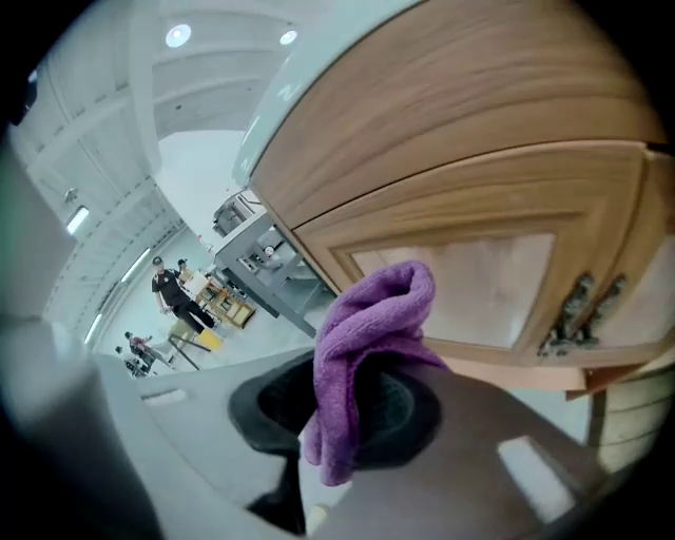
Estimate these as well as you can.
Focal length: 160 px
* **farther from camera (the cabinet door panel at (476, 280) vs the cloth at (363, 354)):** cabinet door panel
* **estimated 3D distance, the cabinet door panel at (476, 280) to pixel (223, 351) (cm):** 248
* **camera range to pixel (303, 286) (cm):** 120
* **pixel (296, 226) z distance from camera (cm):** 19
